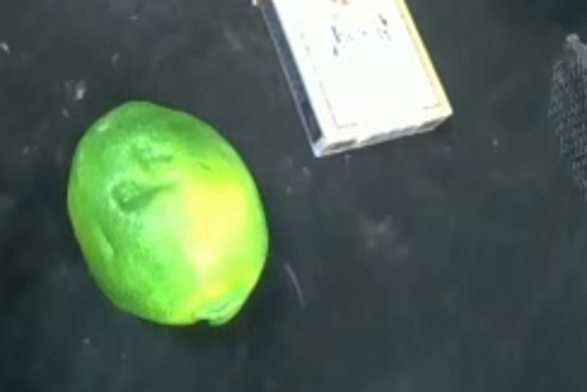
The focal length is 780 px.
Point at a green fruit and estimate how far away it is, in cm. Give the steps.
Pixel: (170, 226)
Edges: (167, 110), (167, 323)
Span in pixels = 323 - 110 = 213 px
True span ≈ 7.1 cm
Distance = focal length × true span / span in pixels = 780 × 7.1 / 213 = 26.0 cm
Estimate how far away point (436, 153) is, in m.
0.351
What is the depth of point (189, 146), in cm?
26.3
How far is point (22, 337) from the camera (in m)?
0.280
